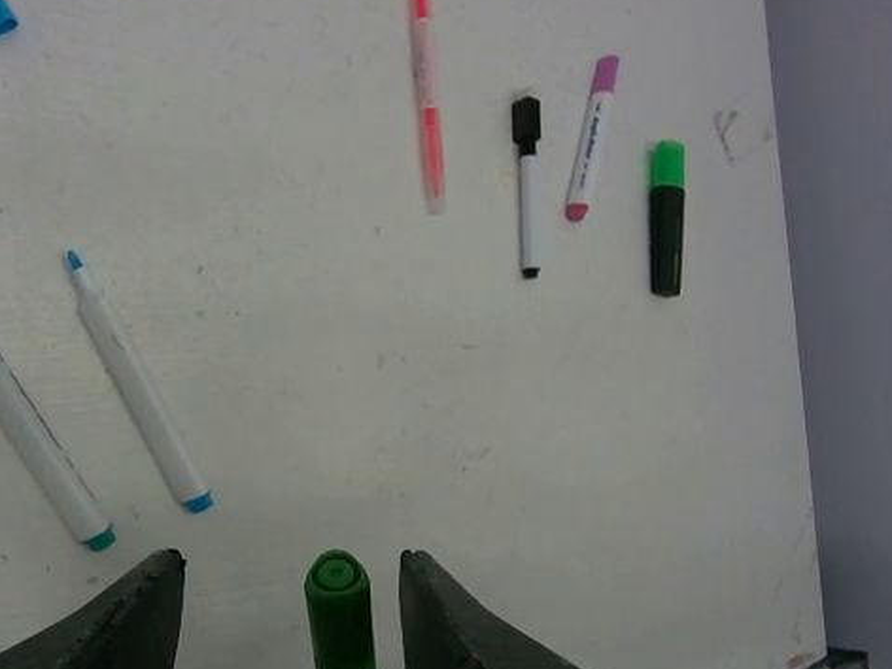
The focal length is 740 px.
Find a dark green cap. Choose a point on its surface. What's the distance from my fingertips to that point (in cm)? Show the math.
Where the fingertips would meet: pixel (299, 567), depth ~ 14.8 cm
Dark green cap: pixel (335, 586), depth ~ 14.1 cm
Ahead = object depth - fingertip depth = 14.1 - 14.8 = -0.7 cm
Right of the fingertips ~ 0.7 cm
Down from the fingertips ~ 0.3 cm
Straight-line distance = sqrt(ahead**2 + right**2 + down**2) = sqrt((-0.7)**2 + 0.7**2 + 0.3**2) = 1.0 cm
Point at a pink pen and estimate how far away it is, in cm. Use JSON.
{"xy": [424, 38], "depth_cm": 38.5}
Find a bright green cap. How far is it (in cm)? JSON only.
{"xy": [671, 152], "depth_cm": 50.3}
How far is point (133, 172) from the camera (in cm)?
29.8
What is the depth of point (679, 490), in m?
0.512
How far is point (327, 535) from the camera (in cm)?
34.3
